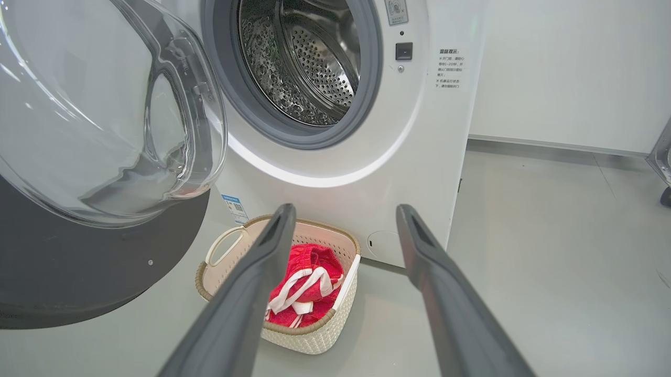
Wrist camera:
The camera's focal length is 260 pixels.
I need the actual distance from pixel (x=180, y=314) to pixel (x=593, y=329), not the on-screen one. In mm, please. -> The estimated distance from pixel (x=593, y=329) to pixel (x=180, y=314) is 852 millimetres.
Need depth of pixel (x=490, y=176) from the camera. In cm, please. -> In camera coordinates, pixel (x=490, y=176) has a depth of 86.4 centimetres.
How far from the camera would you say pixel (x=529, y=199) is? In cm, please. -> From where the picture was taken, pixel (x=529, y=199) is about 75.6 centimetres away.
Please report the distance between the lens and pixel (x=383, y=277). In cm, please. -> In camera coordinates, pixel (x=383, y=277) has a depth of 60.6 centimetres.
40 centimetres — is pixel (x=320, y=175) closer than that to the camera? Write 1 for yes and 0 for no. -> 0
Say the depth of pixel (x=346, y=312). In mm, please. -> From the lens, pixel (x=346, y=312) is about 485 millimetres away.
